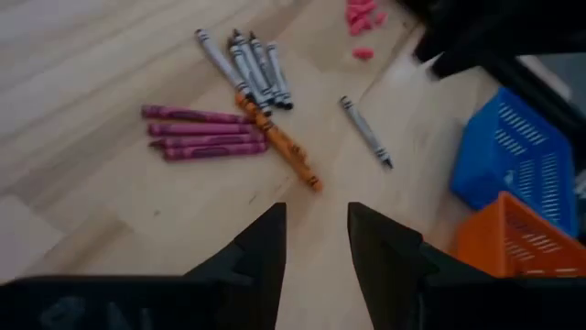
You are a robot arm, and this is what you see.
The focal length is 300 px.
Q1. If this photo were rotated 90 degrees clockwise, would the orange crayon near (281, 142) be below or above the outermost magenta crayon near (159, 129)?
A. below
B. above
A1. A. below

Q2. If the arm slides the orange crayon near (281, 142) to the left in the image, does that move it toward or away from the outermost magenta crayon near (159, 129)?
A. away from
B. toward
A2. B. toward

